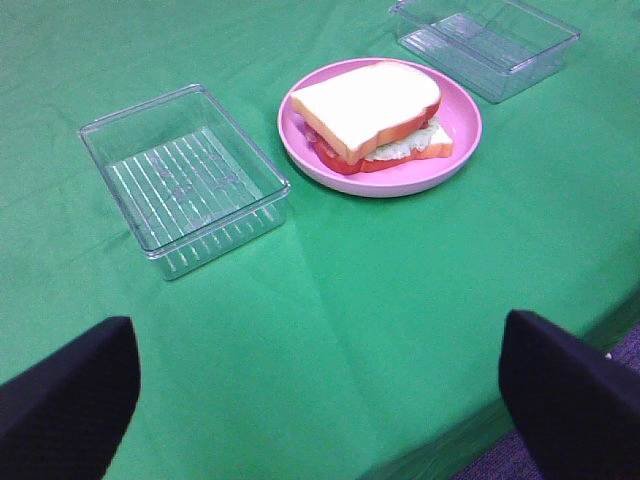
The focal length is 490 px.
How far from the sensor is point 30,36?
0.69 metres

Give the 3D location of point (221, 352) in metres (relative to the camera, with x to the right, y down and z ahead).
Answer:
(-0.074, 0.104, 0.382)

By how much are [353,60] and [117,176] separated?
29.3 cm

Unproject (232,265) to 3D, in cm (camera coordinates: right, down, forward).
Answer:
(-7.5, 4.2, 43.5)

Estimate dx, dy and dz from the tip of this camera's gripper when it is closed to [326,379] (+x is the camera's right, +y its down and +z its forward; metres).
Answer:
(0.006, 0.088, 0.246)

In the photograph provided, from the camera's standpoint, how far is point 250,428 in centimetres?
34.5

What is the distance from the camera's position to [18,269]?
0.44m

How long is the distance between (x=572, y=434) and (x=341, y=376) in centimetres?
28.8

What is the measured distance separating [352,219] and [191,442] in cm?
23.1

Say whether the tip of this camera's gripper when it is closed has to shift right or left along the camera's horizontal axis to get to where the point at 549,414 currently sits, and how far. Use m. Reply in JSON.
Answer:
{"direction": "right", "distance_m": 0.047}

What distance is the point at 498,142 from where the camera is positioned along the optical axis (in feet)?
1.75

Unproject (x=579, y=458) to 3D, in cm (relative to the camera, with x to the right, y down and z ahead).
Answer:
(4.7, 4.4, 9.0)

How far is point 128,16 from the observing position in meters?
0.73

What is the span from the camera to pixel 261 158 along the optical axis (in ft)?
1.49

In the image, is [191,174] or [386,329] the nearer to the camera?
[386,329]

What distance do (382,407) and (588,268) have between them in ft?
0.72

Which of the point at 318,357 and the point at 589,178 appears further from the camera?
the point at 589,178

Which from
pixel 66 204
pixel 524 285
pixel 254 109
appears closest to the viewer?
pixel 524 285

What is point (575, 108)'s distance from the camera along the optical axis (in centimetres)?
56.8

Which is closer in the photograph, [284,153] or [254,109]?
[284,153]

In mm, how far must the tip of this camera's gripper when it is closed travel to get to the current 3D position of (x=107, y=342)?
47

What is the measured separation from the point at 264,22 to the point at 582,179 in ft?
1.53

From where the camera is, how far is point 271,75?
62.3 cm

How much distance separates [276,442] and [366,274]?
153mm

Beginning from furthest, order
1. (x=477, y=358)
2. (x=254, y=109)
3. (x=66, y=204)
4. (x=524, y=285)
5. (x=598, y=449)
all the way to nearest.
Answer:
(x=254, y=109) → (x=66, y=204) → (x=524, y=285) → (x=477, y=358) → (x=598, y=449)

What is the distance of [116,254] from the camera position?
445mm

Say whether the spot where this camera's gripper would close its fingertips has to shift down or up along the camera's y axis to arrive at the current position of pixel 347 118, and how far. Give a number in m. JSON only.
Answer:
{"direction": "up", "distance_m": 0.128}
